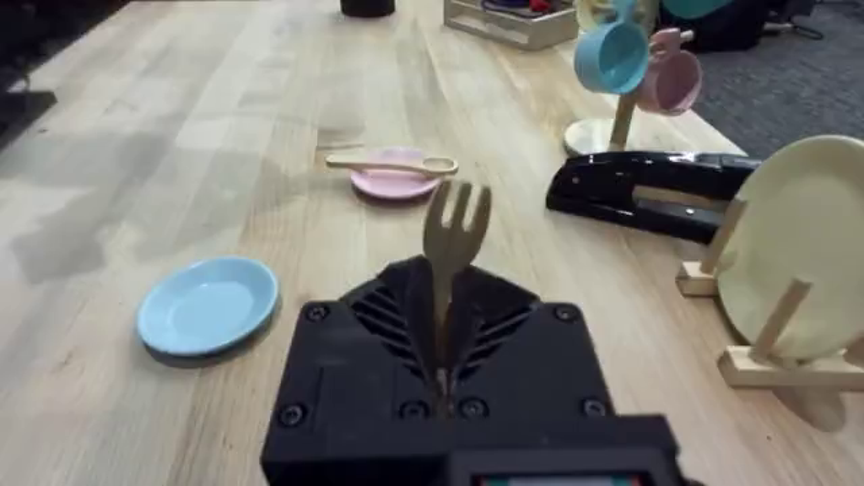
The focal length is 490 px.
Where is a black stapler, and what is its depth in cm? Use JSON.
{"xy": [664, 193], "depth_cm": 35.8}
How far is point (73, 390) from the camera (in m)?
0.259
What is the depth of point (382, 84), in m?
0.596
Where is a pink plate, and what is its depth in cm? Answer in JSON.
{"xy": [388, 184], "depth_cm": 40.8}
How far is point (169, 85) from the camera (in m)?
0.584
